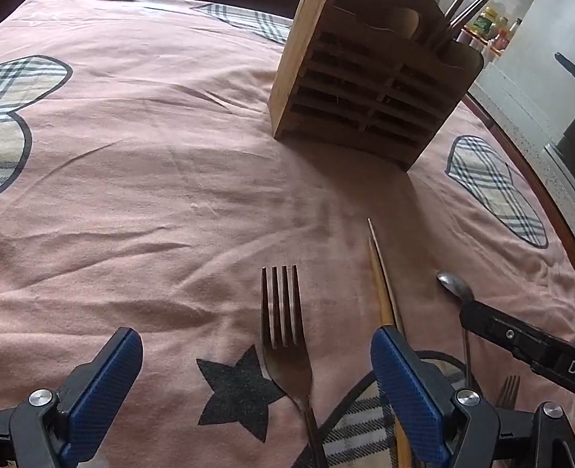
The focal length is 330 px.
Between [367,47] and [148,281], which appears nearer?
[148,281]

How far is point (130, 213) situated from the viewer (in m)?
0.164

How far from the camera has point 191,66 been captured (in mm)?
282

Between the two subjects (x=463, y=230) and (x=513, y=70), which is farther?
(x=513, y=70)

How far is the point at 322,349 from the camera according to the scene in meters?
0.161

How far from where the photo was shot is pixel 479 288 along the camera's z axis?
23.8cm

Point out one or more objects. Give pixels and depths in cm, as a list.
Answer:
- pink tablecloth (106,186): 16.8 cm
- fork (294,371): 14.8 cm
- wooden utensil holder (370,100): 24.1 cm

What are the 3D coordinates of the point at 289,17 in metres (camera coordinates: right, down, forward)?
(0.031, -0.859, 1.130)

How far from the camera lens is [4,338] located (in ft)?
0.325

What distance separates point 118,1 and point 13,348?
1.631ft

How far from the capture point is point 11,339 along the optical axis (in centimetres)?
10.1

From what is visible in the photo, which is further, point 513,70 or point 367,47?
point 513,70

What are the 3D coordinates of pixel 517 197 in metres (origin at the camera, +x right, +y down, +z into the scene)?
(0.319, -0.051, 0.380)

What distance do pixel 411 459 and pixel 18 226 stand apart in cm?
23.8

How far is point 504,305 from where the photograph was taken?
235 mm

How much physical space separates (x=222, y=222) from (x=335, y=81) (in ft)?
0.439

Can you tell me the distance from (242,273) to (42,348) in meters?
0.104

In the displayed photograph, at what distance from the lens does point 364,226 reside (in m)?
0.228
